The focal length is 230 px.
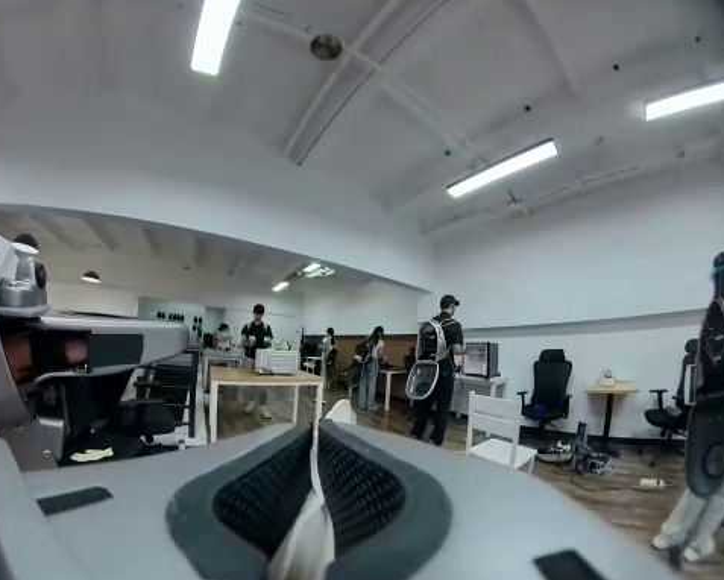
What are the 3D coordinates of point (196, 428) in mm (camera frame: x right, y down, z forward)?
(-1565, 1354, 1626)

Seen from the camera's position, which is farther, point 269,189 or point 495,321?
point 495,321

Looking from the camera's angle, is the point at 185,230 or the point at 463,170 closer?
the point at 185,230

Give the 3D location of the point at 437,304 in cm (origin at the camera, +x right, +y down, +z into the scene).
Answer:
(124.5, 22.6, 374.5)

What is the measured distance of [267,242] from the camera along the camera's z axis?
7.090ft

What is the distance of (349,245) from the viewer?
282.0cm

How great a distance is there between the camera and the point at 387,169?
2.81 meters

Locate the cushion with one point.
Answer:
(299,570)

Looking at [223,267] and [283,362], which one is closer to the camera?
[283,362]

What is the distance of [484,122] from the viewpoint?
78.71 inches

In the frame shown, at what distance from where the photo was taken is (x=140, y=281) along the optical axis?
393.1 cm

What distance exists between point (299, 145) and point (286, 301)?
148.99 inches

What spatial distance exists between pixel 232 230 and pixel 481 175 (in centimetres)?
244.2

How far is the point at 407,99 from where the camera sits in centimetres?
180.5

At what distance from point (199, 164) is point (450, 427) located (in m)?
4.34

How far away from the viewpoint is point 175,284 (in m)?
4.39

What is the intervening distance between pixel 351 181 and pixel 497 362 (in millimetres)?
3168

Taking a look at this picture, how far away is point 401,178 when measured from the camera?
2.96m
